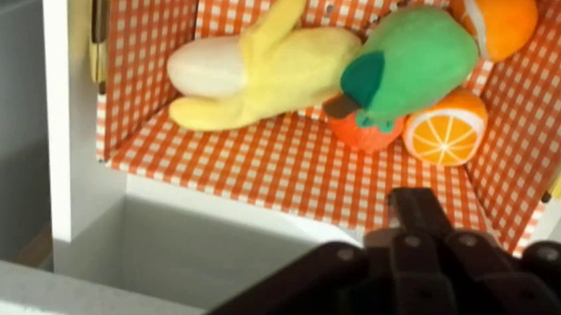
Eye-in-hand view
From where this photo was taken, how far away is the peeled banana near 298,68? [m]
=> approximately 0.31m
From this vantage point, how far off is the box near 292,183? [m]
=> approximately 0.32m
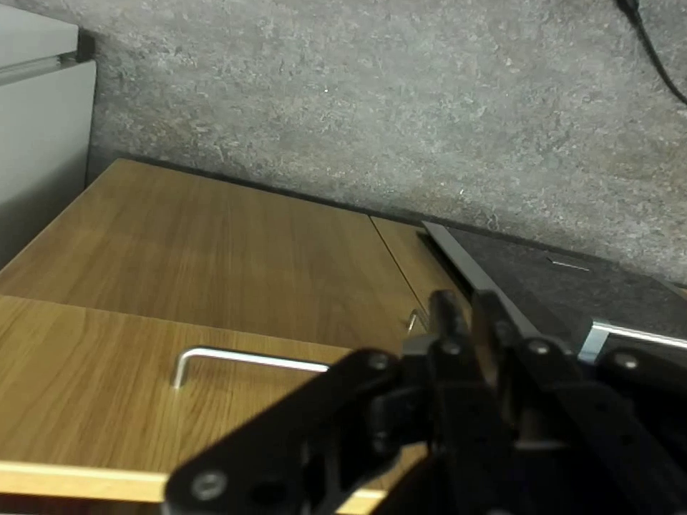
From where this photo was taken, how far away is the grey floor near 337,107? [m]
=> approximately 1.03m
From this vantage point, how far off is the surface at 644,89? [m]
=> approximately 1.08m
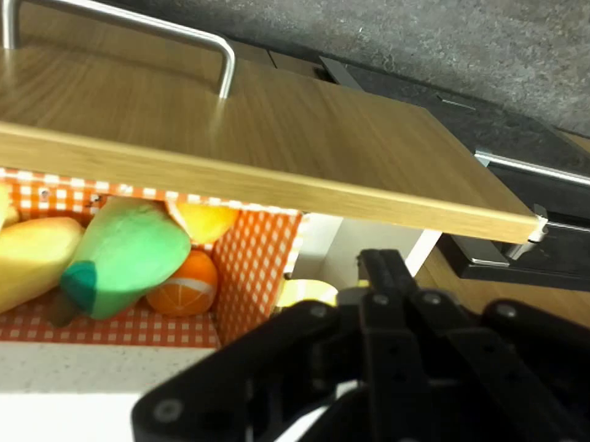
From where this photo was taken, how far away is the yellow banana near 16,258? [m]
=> approximately 0.28m
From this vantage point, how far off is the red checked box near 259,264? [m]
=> approximately 0.29m
